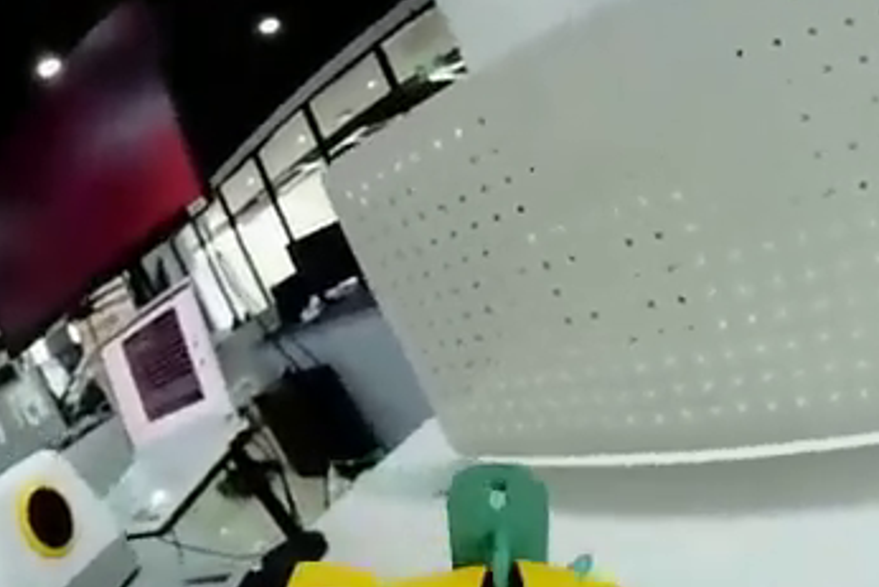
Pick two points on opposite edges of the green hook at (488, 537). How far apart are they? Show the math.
Physical size ≈ 2.5 cm
Edge pixels: (450, 537), (550, 537)
Apparent size = 550 - 450 = 100 px
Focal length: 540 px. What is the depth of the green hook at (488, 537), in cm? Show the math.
Depth = focal length · physical size / apparent size = 540 · 2.5 / 100 = 13.5 cm
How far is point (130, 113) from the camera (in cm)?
56.0
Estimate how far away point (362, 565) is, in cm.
49.7
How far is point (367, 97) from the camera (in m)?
4.09
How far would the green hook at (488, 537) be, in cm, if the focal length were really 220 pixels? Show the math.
Depth = focal length · physical size / apparent size = 220 · 2.5 / 100 = 5.5 cm
